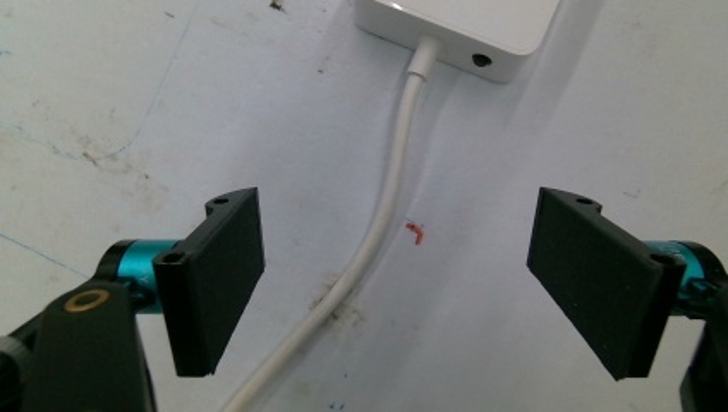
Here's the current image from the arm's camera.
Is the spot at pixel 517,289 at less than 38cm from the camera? Yes.
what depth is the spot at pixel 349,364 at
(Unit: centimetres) About 17.9cm.
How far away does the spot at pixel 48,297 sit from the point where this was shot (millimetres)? About 192mm.
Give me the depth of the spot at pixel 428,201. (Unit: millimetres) About 181mm.
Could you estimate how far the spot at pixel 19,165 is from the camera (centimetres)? About 19.8cm.
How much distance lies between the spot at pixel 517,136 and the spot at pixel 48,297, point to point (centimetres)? About 25.2cm.
